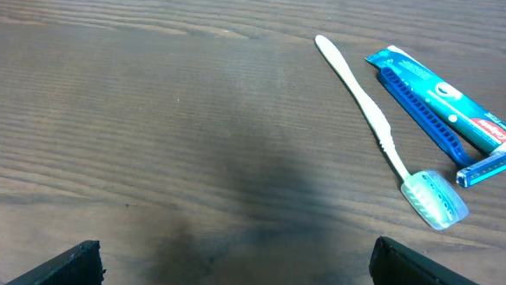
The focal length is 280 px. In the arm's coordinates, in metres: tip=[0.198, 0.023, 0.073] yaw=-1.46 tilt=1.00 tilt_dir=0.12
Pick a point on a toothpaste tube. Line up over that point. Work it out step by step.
Toothpaste tube: pixel (477, 124)
Spot straight below the gripper: (228, 284)
Offset right in the image ≈ 0.178 m
Offset up in the image ≈ 0.103 m
Image right, in the arm's axes = (cos(yaw), sin(yaw)) = (cos(-1.46), sin(-1.46)) = (0.111, -0.994)
Image up, in the arm's axes = (-sin(yaw), cos(yaw)) = (0.994, 0.111)
Move = offset right × image right + offset up × image up = 0.178 × (0.111, -0.994) + 0.103 × (0.994, 0.111) = (0.122, -0.165) m
New position = tip + move = (0.198, 0.023) + (0.122, -0.165) = (0.320, -0.142) m
Distance to move = √(0.122² + (-0.165)²) = 0.205 m
Lined up before moving (within 0.02 m)? 0.205 ≥ 0.02, so no
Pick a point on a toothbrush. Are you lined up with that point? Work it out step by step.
Toothbrush: pixel (433, 198)
Spot straight below the gripper: (228, 284)
Offset right in the image ≈ 0.130 m
Offset up in the image ≈ 0.049 m
Image right, in the arm's axes = (cos(yaw), sin(yaw)) = (cos(-1.46), sin(-1.46)) = (0.111, -0.994)
Image up, in the arm's axes = (-sin(yaw), cos(yaw)) = (0.994, 0.111)
Move = offset right × image right + offset up × image up = 0.130 × (0.111, -0.994) + 0.049 × (0.994, 0.111) = (0.063, -0.124) m
New position = tip + move = (0.198, 0.023) + (0.063, -0.124) = (0.261, -0.101) m
Distance to move = √(0.063² + (-0.124)²) = 0.139 m
Lined up (within 0.02 m)? 0.139 ≥ 0.02, so no
